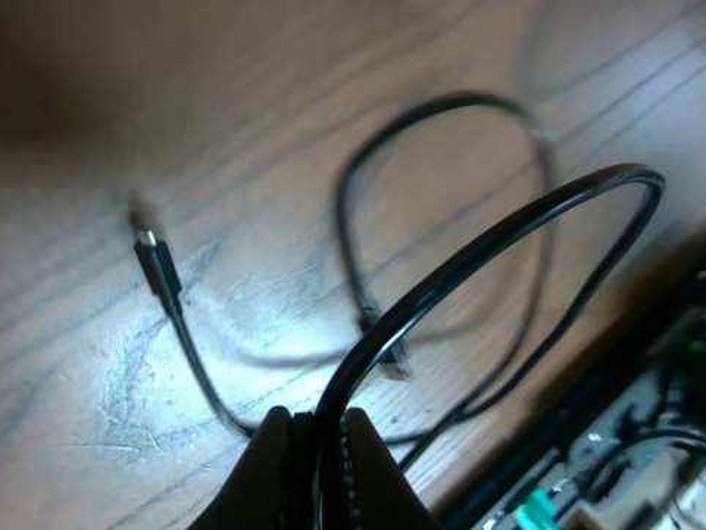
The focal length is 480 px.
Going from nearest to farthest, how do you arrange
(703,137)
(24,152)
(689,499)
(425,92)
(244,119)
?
(24,152) < (244,119) < (425,92) < (703,137) < (689,499)

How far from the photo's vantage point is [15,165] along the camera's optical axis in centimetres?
14.7

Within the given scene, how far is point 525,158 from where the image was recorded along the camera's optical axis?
0.245m

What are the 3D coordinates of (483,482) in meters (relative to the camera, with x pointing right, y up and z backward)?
(0.075, -0.127, -0.283)

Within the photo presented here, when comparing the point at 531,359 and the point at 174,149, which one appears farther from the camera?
the point at 531,359

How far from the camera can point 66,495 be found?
0.179 metres

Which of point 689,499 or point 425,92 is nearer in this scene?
point 425,92

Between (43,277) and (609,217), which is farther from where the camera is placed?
(609,217)

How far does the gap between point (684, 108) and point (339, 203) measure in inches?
9.00

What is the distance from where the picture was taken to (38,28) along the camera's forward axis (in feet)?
0.466

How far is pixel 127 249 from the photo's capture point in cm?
16.9

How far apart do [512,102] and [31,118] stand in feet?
0.662

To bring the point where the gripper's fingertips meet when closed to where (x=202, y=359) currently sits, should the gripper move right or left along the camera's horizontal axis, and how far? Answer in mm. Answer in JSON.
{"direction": "left", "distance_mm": 54}

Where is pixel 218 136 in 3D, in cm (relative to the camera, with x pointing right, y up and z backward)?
(-5.0, 4.8, -17.5)

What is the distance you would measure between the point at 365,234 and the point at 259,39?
0.294 ft

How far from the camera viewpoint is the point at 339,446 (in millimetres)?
80

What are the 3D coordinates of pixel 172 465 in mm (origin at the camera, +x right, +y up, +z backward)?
(-76, -85, -196)

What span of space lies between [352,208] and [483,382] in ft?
0.428

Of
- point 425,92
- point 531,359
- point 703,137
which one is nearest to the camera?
point 425,92

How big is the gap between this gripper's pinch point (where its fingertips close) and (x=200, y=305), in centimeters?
10.7

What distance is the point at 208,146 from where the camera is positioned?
0.174m

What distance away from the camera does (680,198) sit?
310 mm

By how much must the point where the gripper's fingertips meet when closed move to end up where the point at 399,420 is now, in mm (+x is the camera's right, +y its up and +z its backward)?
(31, -46, -153)

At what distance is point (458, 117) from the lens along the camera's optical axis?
0.221 m

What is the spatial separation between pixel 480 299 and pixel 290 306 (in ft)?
0.343

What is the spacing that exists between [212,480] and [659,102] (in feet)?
1.017

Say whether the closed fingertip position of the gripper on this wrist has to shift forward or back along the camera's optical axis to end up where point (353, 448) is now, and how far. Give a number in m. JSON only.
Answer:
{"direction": "back", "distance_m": 0.020}
